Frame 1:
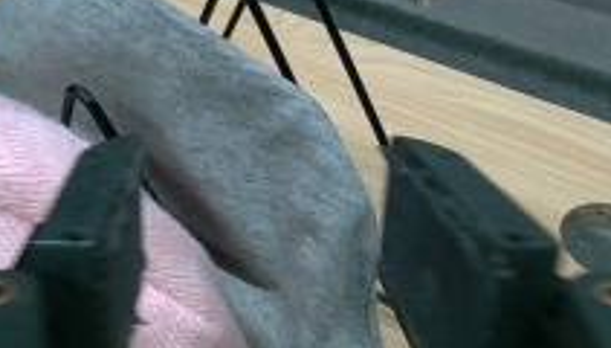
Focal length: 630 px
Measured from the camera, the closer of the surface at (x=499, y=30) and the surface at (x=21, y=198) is the surface at (x=21, y=198).
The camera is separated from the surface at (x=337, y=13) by 58.4 inches.
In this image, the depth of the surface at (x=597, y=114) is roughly 49.1 inches.
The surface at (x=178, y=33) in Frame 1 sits 6.2 inches from the camera.
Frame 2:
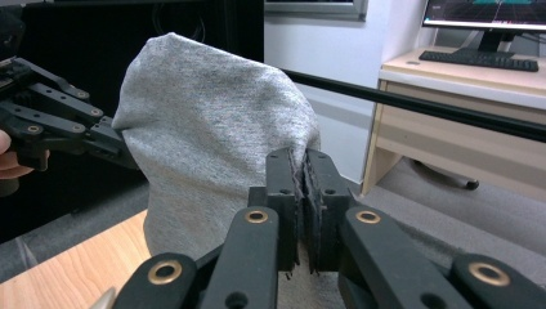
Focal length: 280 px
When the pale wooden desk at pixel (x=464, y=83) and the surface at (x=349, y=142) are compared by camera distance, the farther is the surface at (x=349, y=142).
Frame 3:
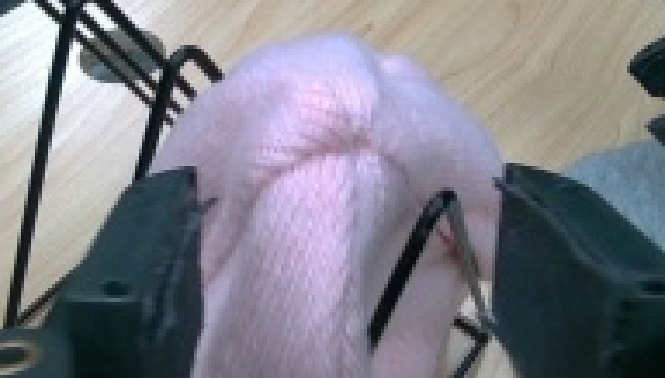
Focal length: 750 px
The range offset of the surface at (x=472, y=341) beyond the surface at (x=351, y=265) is 8.0 inches.
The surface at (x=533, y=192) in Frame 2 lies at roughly 41.5 inches from the camera.
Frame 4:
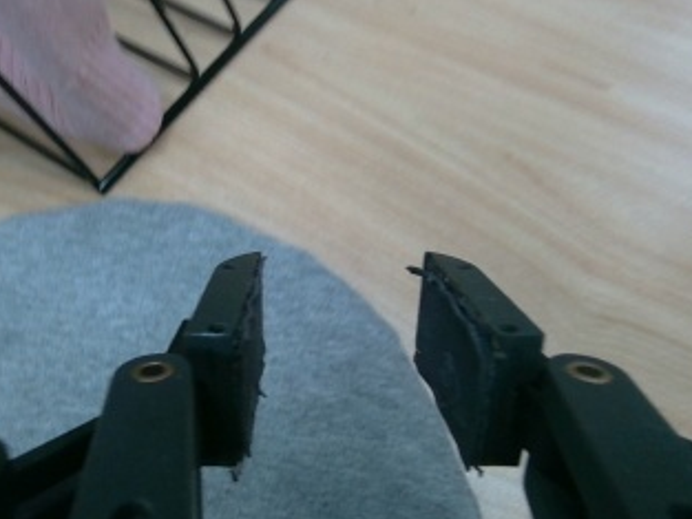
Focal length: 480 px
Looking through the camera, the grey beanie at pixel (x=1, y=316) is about 5.9 inches away.
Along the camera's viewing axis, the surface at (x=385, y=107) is 8.1 inches out.
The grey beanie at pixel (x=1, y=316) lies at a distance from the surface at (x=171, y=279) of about 2.3 inches.
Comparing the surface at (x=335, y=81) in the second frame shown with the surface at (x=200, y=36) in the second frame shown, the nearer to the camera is the surface at (x=335, y=81) in the second frame shown.
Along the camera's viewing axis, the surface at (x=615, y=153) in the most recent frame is 8.1 inches out.
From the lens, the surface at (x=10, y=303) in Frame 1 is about 2.4 inches away.
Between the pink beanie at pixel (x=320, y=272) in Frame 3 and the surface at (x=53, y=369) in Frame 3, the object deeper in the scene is the pink beanie at pixel (x=320, y=272) in Frame 3.
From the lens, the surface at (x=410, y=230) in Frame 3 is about 5.3 inches away.
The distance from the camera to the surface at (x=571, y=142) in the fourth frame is 8.1 inches.
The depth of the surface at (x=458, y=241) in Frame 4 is 7.2 inches.
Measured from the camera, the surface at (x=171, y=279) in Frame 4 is 6.2 inches away.
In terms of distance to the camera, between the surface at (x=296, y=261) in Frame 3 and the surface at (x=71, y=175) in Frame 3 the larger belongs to the surface at (x=71, y=175) in Frame 3.
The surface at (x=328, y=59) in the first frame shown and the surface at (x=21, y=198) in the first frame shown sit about 13.3 inches from each other.
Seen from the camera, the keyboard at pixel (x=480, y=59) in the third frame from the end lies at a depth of 47.3 inches.
